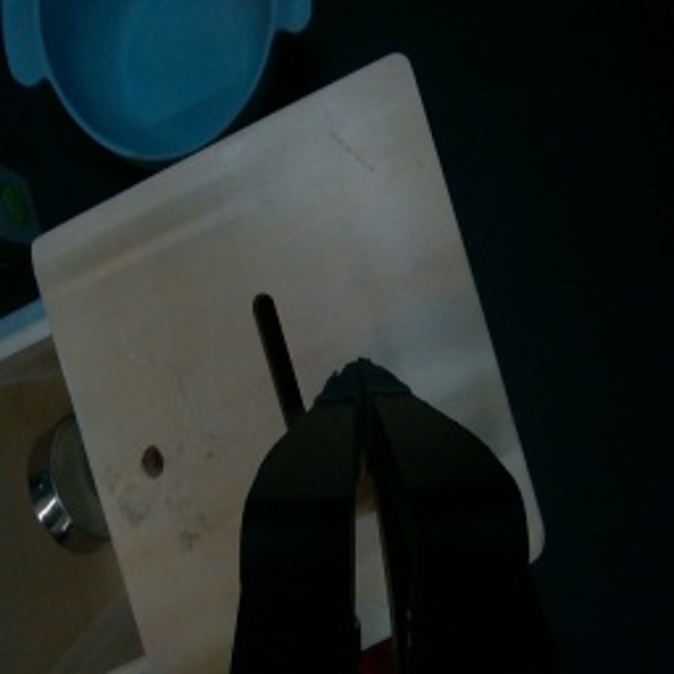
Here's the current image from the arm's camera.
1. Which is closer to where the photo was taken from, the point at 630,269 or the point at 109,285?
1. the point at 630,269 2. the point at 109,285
2.
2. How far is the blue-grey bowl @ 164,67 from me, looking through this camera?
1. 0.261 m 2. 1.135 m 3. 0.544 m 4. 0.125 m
1.
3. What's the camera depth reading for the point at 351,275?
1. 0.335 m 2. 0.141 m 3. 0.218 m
2.
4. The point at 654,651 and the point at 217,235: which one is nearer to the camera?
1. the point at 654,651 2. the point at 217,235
2.
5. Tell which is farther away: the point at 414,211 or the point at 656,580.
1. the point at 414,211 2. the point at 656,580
2.
